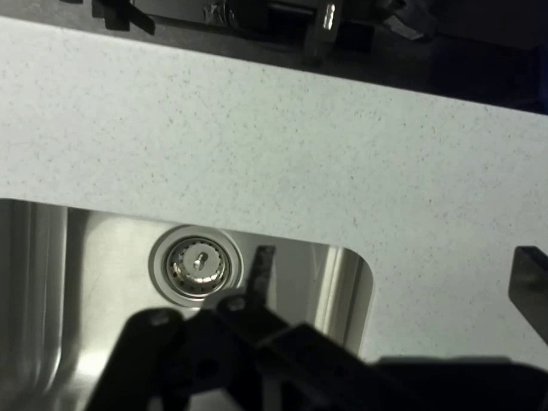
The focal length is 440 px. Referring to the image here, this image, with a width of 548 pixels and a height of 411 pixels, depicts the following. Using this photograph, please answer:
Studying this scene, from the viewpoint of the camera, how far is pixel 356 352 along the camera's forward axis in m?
0.454

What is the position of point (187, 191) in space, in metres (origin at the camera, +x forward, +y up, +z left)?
(0.401, 0.013, 0.077)

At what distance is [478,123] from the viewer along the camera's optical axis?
379 mm

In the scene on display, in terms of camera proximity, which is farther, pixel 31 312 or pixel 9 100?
pixel 31 312

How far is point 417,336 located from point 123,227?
382 millimetres

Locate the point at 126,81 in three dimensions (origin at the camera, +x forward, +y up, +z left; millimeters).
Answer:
(381, 105, 124)

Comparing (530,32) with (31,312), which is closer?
(530,32)

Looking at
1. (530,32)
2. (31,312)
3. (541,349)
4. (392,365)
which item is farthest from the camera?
(31,312)

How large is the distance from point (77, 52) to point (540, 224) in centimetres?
44.1

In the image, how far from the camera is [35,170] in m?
0.401

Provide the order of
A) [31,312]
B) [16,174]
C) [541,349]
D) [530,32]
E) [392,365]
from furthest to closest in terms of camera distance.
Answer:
1. [31,312]
2. [541,349]
3. [16,174]
4. [530,32]
5. [392,365]

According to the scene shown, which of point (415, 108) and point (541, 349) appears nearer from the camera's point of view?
point (415, 108)

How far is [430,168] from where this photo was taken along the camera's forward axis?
390mm

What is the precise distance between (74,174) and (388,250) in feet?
0.959

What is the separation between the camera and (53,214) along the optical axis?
0.547m

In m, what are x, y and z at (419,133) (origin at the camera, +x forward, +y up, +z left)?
(0.383, 0.064, -0.131)

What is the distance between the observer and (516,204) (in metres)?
0.395

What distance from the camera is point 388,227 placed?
0.404m

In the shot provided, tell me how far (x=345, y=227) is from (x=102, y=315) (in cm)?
37.7

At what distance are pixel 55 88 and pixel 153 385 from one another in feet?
1.186

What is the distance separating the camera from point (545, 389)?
83 mm

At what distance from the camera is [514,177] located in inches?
15.33

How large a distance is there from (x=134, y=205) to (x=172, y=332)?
31.8 centimetres
